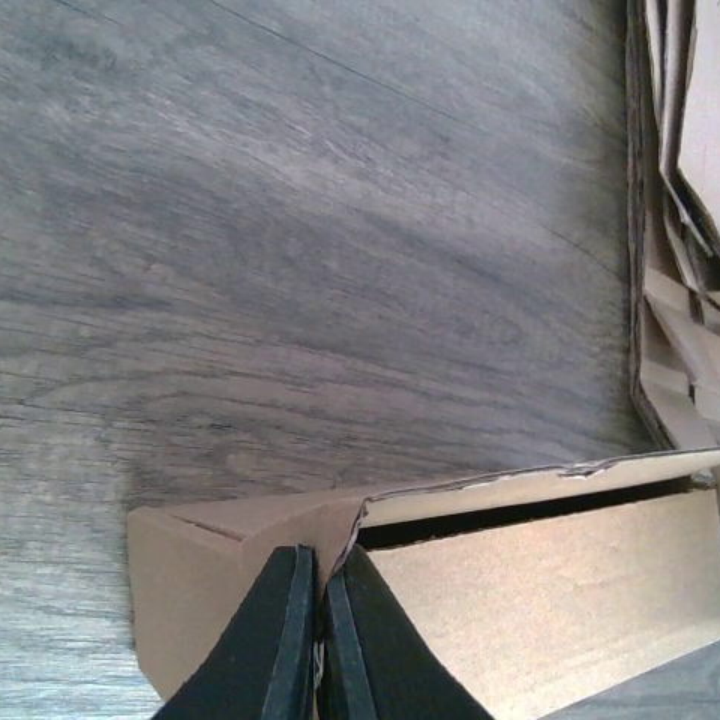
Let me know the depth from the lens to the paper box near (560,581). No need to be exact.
~6 in

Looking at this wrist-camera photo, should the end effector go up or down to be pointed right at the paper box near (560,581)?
down

